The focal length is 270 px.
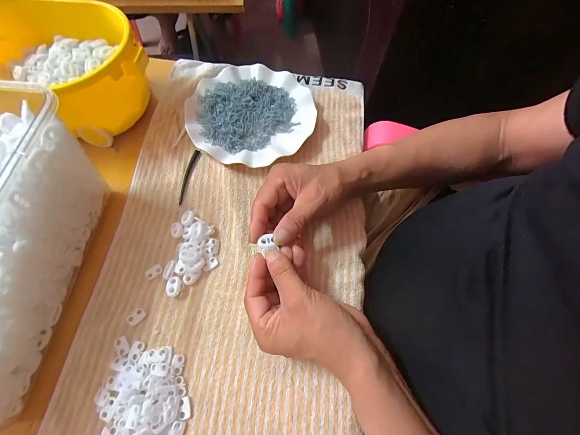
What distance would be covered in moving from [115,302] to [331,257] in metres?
0.247

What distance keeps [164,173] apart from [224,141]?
9.2 cm

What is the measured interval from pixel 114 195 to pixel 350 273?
1.023ft

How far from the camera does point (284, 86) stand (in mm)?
420

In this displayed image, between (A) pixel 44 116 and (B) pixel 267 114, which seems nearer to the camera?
(A) pixel 44 116

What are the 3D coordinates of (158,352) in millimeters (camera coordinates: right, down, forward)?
(-134, 138, 276)

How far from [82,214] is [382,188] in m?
0.352

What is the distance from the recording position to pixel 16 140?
0.761 feet

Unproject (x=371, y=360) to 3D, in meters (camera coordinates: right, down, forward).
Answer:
(0.064, 0.113, 0.214)

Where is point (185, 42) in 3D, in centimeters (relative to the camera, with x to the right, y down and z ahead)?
(-47.5, -79.5, 122.8)

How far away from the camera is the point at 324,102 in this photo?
433 millimetres

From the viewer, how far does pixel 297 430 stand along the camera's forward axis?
25.6 cm

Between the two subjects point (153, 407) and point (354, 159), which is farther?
point (354, 159)

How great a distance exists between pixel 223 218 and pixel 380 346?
22.6 cm

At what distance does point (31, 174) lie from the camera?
22.6cm

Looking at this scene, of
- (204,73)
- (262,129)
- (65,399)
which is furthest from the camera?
(204,73)

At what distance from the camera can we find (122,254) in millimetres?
322

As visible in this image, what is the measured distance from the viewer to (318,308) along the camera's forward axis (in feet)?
0.737

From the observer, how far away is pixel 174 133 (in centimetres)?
39.9

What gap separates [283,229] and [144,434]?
22.3 cm

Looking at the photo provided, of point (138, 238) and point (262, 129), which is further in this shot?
point (262, 129)

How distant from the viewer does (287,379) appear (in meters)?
0.273

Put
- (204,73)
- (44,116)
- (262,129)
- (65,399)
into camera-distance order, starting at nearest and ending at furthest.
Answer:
(44,116), (65,399), (262,129), (204,73)
